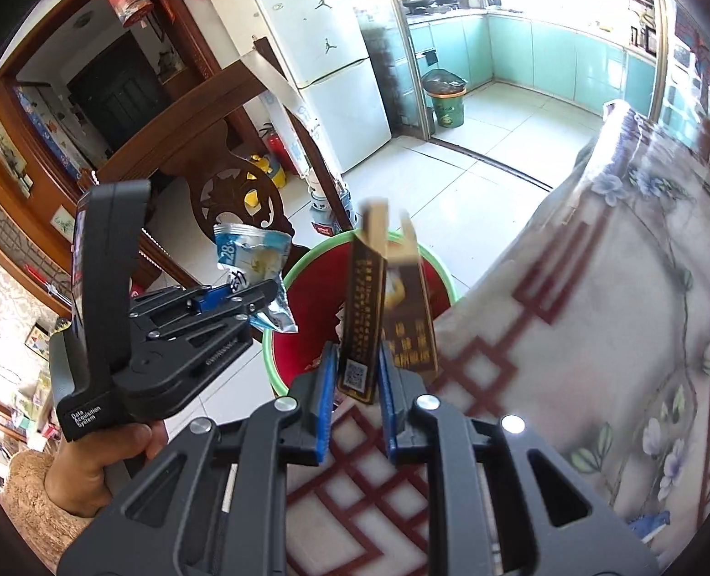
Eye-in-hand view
(1) Guess how far the surface at x=582, y=213 is from the lens. (Unit: inches) No need to be exact.
Solution: Roughly 8 inches.
(2) What's the depth to the floral-covered counter at pixel x=587, y=335 in inches? No need to be exact.
Solution: Roughly 6 inches.
(3) Looking at this photo, what's the depth of the surface at x=158, y=230 in inches? No need to be exact.
Solution: Roughly 83 inches.
(4) Please compare the surface at x=263, y=183 and the surface at x=517, y=387 and say which is nearer to the camera.
Solution: The surface at x=517, y=387.
(5) The dark brown open cigarette box at pixel x=368, y=313 — depth in inches? No need to be exact.
Solution: Roughly 4 inches.
